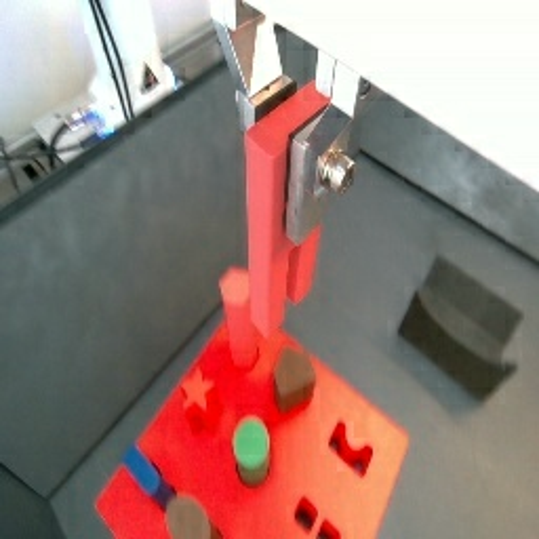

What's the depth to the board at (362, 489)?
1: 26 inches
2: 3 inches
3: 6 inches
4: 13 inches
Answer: 4
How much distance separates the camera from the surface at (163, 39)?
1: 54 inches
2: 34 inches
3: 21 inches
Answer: 2
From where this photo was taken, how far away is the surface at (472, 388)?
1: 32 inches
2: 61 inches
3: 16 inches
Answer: 3
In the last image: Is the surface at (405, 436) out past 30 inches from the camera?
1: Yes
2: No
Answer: 2
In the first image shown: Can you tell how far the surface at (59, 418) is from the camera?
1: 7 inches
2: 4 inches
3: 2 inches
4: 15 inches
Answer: 4
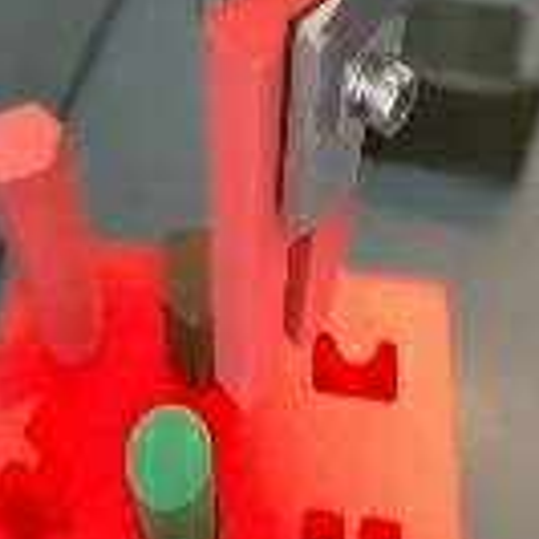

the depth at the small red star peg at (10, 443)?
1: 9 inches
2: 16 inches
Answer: 1
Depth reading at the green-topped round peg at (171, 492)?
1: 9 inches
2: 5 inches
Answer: 1
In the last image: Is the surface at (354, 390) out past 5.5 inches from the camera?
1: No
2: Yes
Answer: 2
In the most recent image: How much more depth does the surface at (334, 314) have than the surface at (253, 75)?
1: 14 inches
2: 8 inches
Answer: 2
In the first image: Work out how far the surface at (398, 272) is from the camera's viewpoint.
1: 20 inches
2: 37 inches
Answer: 1
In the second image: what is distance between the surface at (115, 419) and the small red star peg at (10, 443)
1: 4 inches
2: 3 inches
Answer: 2
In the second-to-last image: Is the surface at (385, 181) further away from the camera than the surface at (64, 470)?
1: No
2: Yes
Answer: 2
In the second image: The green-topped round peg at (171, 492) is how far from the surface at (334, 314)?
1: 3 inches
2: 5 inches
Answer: 2
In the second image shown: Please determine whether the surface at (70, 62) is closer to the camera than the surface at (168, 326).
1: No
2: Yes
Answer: 1
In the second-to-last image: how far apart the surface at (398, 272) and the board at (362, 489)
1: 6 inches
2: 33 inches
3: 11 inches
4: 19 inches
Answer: 3
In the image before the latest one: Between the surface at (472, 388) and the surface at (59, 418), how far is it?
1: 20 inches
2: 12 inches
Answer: 1
